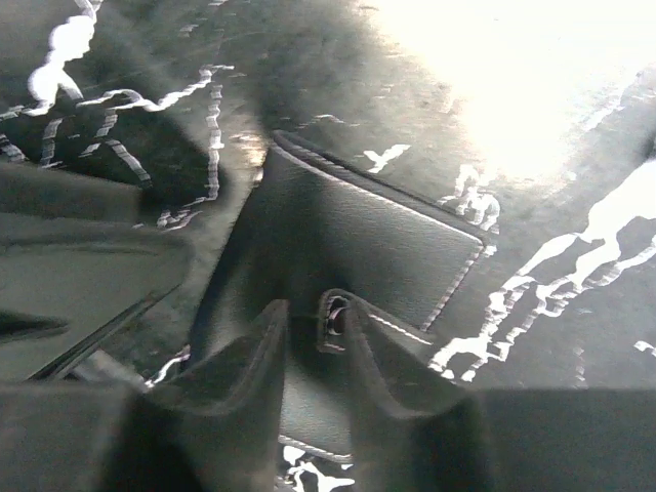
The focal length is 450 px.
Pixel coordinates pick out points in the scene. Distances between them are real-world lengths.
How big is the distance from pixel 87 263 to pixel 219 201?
55 mm

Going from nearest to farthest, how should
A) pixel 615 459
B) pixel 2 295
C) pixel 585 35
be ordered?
pixel 615 459, pixel 2 295, pixel 585 35

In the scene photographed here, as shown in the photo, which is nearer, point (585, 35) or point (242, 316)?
point (585, 35)

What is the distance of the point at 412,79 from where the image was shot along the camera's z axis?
0.425ft

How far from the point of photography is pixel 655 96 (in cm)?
12.9

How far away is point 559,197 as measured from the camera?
14.1cm

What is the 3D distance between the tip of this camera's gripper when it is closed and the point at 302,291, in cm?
1.1

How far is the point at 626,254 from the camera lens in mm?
148

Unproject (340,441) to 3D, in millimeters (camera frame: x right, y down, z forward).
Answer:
(5, 82, 184)

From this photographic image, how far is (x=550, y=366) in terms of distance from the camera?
0.166 meters

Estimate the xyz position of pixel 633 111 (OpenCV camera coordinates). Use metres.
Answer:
(0.089, -0.039, 0.130)

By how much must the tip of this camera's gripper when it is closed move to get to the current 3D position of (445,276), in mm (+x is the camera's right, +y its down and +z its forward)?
(45, -10, 4)

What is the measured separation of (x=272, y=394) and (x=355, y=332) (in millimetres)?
25

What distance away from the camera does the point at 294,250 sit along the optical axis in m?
0.152

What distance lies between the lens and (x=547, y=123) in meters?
0.133

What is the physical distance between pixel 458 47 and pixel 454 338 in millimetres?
98

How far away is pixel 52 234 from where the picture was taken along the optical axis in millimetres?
92

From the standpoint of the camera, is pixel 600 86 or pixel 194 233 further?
pixel 194 233

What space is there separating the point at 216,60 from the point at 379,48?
0.047m

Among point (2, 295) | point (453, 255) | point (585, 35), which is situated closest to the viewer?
point (2, 295)

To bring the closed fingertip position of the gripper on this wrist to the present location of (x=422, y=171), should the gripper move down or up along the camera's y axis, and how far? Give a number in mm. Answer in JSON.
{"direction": "up", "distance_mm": 44}

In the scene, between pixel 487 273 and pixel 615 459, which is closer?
pixel 615 459

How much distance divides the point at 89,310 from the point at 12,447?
0.262ft

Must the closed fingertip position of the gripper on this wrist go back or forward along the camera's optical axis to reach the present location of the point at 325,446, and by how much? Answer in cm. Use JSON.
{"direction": "forward", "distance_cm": 3.8}

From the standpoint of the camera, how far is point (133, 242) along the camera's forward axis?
104mm

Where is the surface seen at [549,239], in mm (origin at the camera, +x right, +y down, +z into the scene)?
(73, -2, 147)

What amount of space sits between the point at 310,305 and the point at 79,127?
96mm
